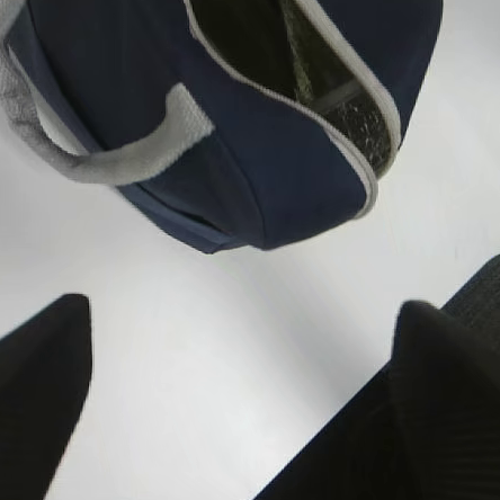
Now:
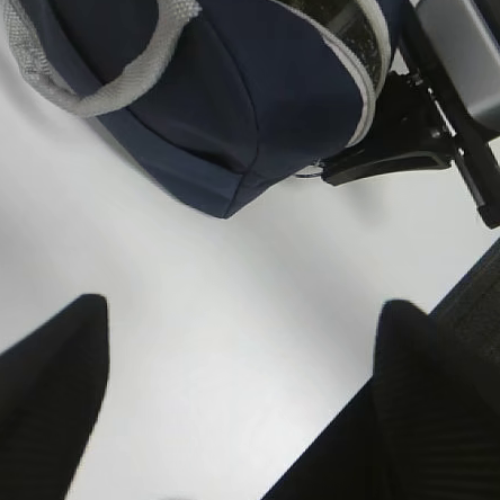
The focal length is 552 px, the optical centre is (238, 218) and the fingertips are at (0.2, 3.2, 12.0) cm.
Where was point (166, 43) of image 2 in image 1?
[174, 150]
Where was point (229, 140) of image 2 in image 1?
[232, 227]
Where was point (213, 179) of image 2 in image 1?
[203, 231]
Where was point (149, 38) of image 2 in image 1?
[153, 127]
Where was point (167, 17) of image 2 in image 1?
[178, 131]
